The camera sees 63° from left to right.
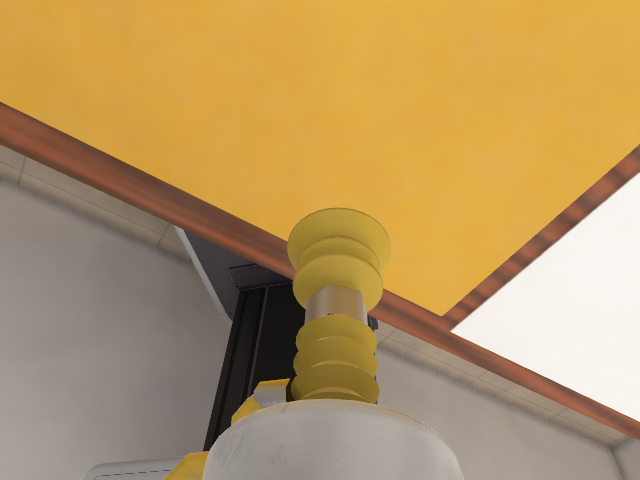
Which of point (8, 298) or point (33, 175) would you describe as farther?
point (33, 175)

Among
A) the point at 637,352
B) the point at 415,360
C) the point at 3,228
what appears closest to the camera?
the point at 637,352

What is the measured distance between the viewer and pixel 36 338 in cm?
115.5

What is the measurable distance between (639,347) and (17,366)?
1135 mm

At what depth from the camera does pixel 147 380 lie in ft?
4.036

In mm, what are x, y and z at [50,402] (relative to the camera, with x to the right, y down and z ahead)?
(-564, 340, 1081)

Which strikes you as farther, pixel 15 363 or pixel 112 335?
pixel 112 335

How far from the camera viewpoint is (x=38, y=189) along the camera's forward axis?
4.653 feet

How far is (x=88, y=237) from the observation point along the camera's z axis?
4.653ft

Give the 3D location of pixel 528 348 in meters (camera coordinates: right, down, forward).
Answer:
(0.250, 0.130, 0.620)

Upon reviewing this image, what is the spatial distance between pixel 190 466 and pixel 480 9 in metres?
0.389

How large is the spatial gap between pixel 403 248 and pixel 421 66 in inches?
7.45

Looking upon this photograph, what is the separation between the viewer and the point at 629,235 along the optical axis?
0.508 metres

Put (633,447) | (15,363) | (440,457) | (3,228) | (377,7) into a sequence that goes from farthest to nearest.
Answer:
(633,447)
(3,228)
(15,363)
(377,7)
(440,457)

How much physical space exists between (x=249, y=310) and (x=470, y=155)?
824mm

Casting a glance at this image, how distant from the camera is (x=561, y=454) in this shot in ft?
6.263

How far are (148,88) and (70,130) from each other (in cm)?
8.9

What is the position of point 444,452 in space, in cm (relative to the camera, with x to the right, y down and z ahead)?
(1.7, 2.9, 7.1)

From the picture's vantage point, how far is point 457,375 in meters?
1.856

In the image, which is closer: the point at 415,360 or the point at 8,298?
the point at 8,298

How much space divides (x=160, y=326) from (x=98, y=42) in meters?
1.043

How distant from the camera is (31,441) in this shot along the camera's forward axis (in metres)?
1.014

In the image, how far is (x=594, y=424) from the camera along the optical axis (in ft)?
6.603
